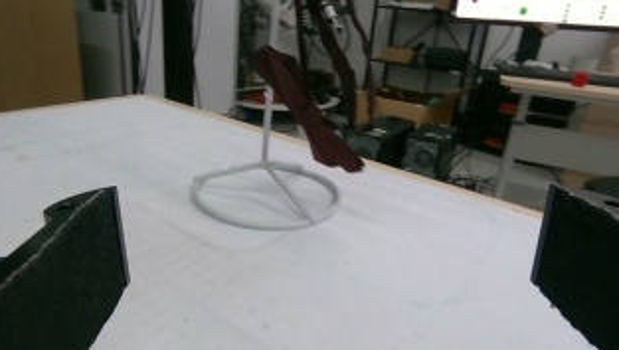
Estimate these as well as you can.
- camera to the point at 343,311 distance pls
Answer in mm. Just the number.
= 261
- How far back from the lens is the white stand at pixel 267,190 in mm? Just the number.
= 413
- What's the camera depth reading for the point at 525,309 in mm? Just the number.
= 279
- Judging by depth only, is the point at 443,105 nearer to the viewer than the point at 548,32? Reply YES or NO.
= NO
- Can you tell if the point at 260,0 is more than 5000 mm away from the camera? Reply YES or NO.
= NO
